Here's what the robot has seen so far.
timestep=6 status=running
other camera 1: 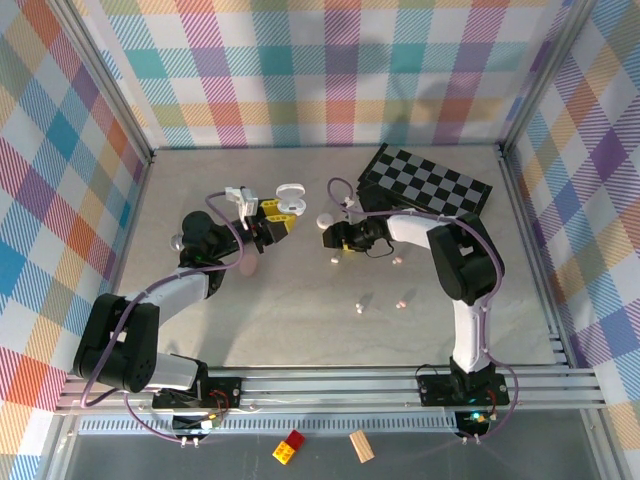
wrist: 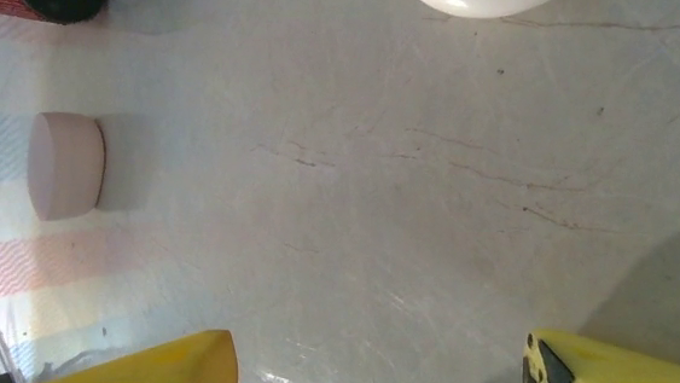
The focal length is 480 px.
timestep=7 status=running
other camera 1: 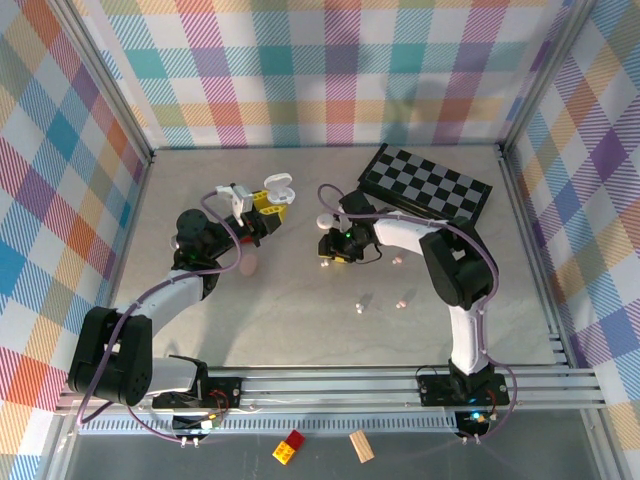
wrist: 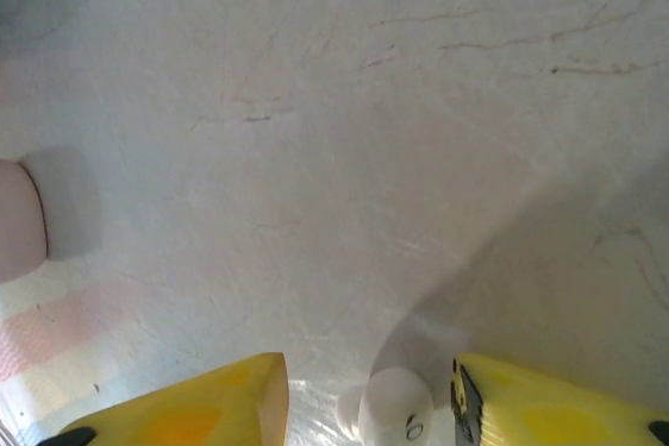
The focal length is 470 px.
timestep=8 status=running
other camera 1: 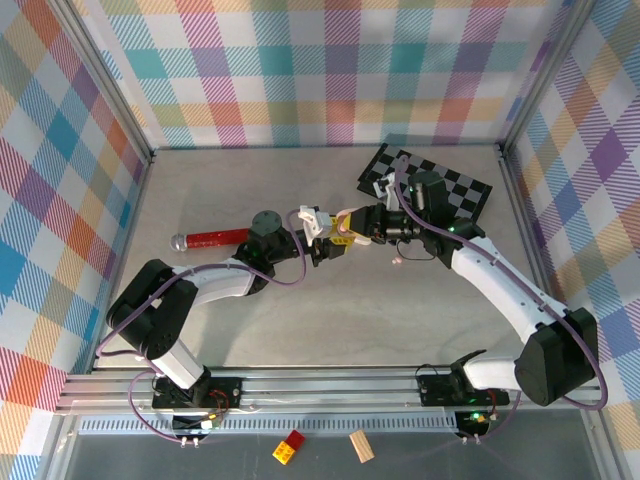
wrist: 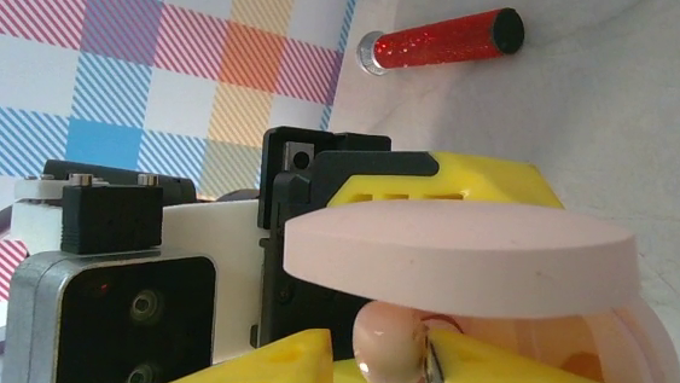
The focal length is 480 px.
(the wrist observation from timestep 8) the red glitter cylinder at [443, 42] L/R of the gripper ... Right.
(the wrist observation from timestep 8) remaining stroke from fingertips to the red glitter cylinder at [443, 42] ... 0.38 m.
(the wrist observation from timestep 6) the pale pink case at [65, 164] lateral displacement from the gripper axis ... Left: 0.15 m.
